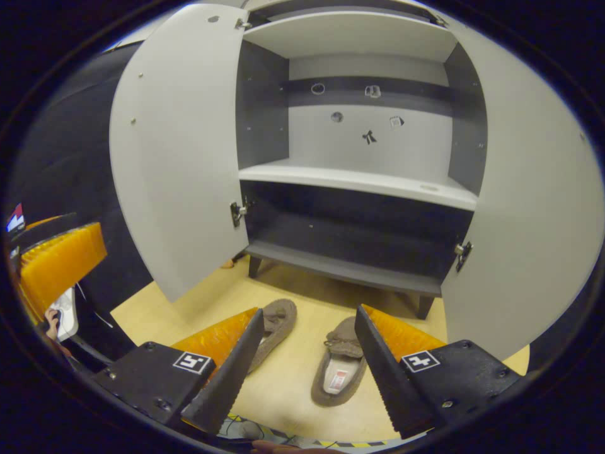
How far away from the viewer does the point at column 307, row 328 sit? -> roughly 393 millimeters
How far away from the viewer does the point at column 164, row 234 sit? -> roughly 276 millimeters
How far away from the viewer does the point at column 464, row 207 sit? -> roughly 241 millimeters
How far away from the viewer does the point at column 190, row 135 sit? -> roughly 268 millimeters
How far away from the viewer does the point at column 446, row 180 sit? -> roughly 416 millimeters
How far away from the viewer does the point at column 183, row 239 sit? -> roughly 317 millimeters
